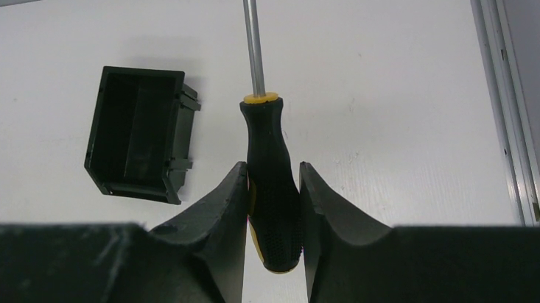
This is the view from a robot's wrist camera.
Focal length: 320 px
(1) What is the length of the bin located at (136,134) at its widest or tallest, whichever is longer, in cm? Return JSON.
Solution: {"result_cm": 18.1}
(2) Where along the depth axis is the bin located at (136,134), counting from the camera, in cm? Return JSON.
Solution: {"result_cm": 49.7}
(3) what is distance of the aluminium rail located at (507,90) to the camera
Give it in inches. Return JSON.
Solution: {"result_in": 18.3}
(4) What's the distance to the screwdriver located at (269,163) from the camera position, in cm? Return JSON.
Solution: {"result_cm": 12.9}
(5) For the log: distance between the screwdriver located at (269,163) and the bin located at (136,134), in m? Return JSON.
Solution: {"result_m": 0.428}
